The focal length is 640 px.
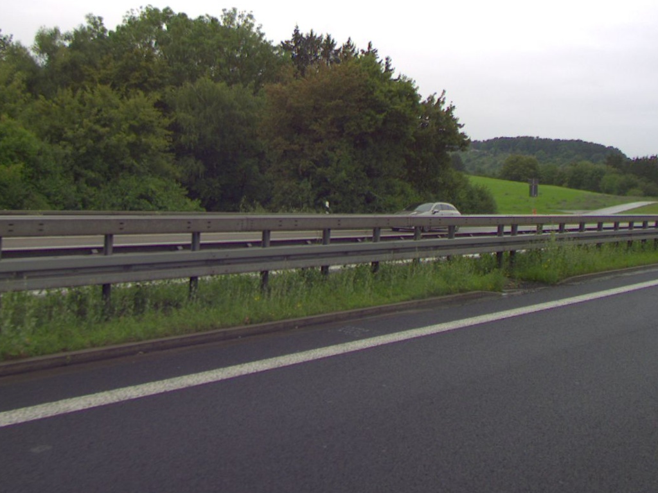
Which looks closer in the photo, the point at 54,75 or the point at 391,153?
the point at 391,153

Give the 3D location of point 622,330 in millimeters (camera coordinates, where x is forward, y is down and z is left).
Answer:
(8644, 977, -3578)

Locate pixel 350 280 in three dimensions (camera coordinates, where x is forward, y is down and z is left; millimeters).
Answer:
(9944, 491, -305)

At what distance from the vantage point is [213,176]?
146 feet

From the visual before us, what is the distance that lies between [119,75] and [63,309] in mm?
42675

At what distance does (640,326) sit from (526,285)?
4634mm

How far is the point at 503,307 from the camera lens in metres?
10.1

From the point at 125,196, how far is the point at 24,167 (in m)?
4.17

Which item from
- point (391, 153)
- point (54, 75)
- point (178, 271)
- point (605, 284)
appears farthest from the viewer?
point (54, 75)

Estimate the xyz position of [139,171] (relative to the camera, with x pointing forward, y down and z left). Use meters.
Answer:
(27.10, -3.19, 8.32)

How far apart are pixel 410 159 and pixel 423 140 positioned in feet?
5.53

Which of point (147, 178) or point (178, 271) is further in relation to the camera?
point (147, 178)

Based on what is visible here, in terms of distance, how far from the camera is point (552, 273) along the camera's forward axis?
14351 mm

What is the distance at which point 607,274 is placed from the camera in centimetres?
1635

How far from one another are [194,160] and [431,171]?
16.0 m

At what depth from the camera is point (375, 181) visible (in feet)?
129

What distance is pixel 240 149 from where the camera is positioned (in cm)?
4526

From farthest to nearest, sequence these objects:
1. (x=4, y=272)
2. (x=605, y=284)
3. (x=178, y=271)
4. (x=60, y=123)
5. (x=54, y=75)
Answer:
(x=54, y=75) → (x=60, y=123) → (x=605, y=284) → (x=178, y=271) → (x=4, y=272)

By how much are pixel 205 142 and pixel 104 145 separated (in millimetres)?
16652

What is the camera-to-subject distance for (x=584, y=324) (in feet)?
28.8

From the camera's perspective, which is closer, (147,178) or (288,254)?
(288,254)

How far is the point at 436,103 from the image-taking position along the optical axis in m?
44.7

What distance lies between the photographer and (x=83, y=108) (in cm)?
2710
